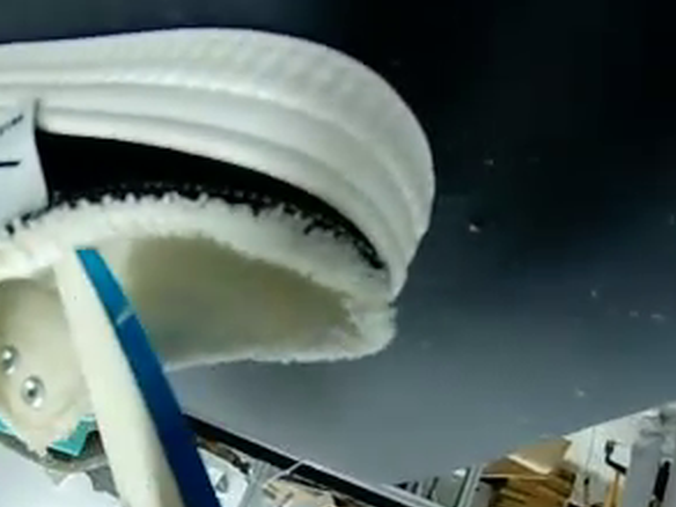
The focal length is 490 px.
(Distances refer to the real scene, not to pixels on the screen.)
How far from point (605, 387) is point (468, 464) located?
21.7 cm

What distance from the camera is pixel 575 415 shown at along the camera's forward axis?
0.205 meters

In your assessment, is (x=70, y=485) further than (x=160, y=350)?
Yes

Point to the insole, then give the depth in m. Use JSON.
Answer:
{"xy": [149, 410], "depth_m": 0.084}

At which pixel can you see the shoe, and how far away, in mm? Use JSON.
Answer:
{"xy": [149, 93], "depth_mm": 97}

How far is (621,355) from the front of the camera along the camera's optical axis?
151 mm

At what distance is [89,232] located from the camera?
0.085 meters

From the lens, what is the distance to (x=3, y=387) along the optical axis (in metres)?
0.145

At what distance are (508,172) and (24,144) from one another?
0.113 metres

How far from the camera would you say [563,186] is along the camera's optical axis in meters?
0.109

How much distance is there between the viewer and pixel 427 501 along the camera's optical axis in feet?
4.088

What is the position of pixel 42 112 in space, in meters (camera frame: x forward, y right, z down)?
(0.100, -0.067, -0.039)

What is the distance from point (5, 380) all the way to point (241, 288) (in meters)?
0.110

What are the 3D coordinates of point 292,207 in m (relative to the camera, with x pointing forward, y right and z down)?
(0.089, -0.008, -0.009)

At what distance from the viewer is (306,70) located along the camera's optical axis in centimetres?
9.8

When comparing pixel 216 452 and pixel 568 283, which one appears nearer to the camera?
pixel 568 283

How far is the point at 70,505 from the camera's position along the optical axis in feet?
9.040

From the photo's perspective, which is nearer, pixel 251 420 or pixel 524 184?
pixel 524 184

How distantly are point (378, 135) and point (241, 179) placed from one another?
3.1cm
